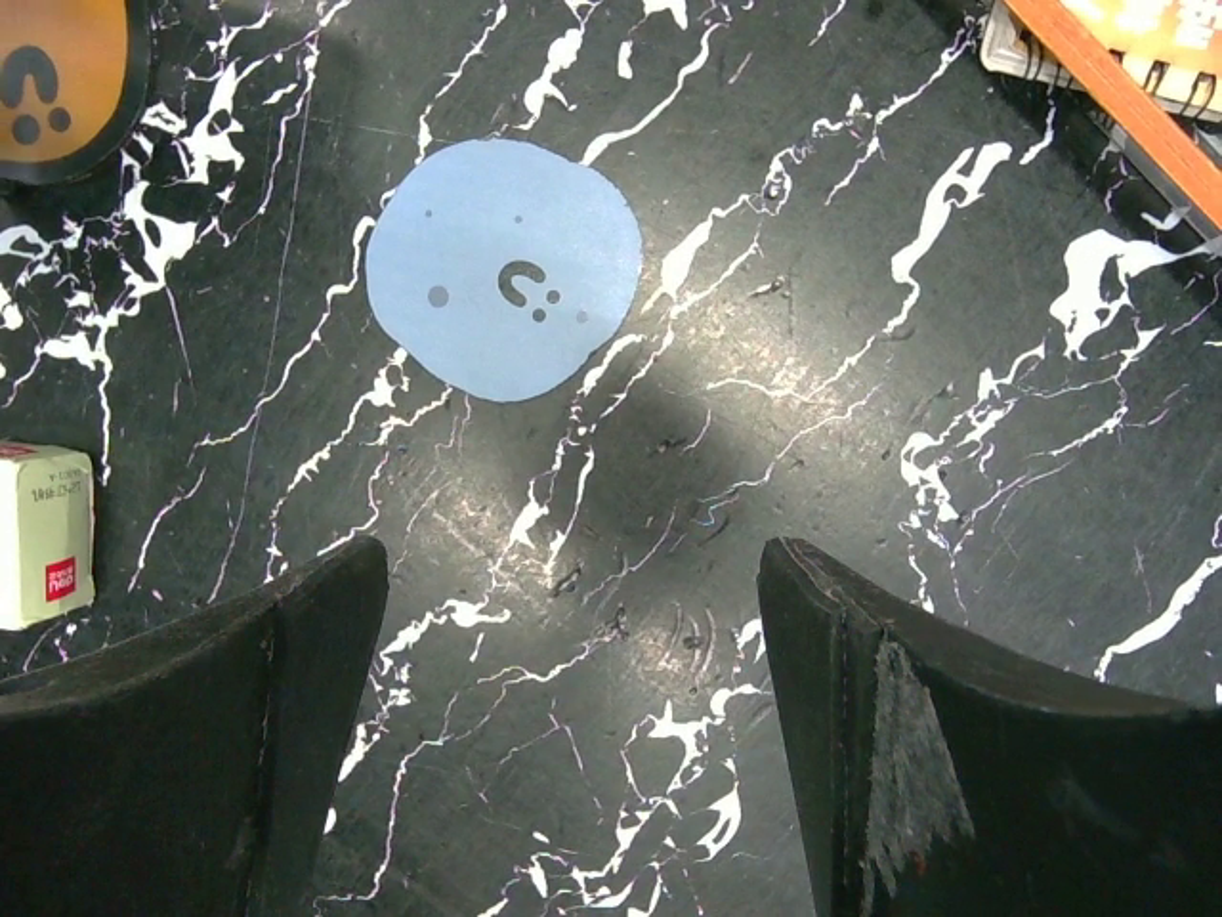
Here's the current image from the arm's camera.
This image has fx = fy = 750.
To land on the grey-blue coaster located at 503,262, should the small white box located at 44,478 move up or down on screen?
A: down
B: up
B: up

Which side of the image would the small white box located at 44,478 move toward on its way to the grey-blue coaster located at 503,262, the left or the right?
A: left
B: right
B: right

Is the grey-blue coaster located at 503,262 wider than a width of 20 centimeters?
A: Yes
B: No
B: No

